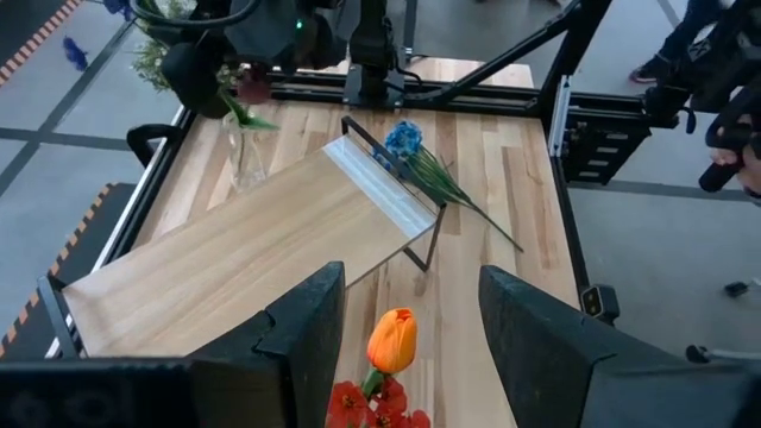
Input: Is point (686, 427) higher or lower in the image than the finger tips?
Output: lower
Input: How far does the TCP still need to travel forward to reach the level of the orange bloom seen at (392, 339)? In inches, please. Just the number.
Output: 5.3
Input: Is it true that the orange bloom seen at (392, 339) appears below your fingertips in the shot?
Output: yes
